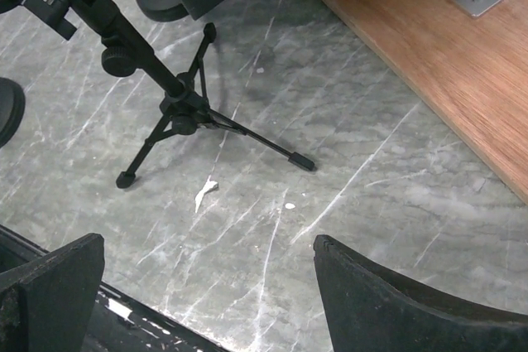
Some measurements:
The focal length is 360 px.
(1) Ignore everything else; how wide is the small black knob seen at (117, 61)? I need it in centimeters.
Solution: 1.9
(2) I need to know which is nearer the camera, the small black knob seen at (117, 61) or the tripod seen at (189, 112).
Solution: small black knob
